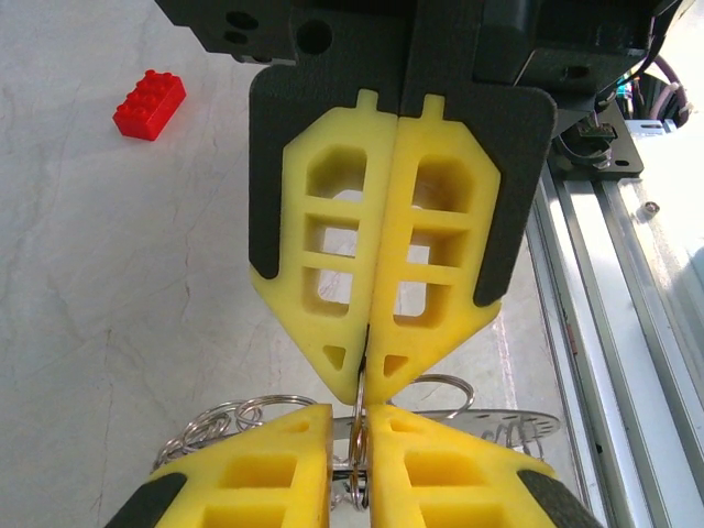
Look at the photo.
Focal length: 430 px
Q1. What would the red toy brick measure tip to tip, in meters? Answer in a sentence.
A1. I make the red toy brick about 0.066m.

